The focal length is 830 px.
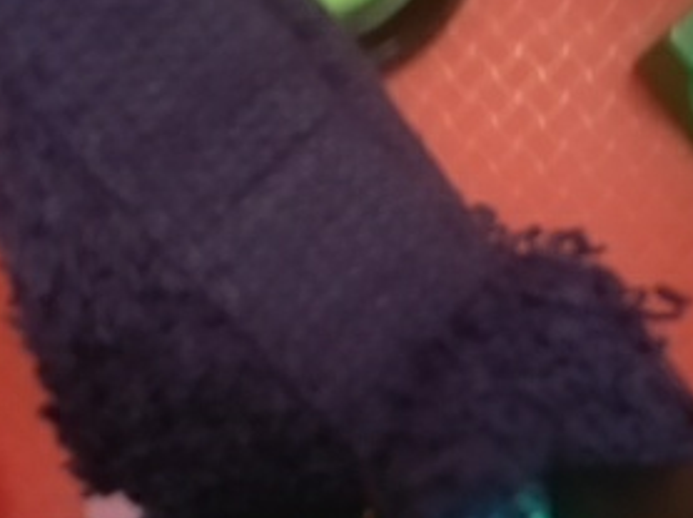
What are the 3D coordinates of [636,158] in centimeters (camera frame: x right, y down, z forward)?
(7.5, -2.7, 20.7)

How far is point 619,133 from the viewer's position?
0.21m

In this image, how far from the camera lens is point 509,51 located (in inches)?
8.35

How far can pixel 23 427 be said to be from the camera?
234 mm

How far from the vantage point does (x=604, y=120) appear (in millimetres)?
209

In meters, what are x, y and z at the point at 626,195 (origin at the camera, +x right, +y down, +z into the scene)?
(0.072, -0.017, 0.208)

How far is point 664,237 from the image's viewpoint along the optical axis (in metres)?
0.21

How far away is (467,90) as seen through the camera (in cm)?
21.4

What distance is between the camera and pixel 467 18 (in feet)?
0.70

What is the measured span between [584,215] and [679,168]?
0.091ft

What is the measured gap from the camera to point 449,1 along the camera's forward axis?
8.17 inches

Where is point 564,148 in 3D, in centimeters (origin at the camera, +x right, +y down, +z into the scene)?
(5.6, -2.9, 21.0)

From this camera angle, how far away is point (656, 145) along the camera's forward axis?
206 millimetres
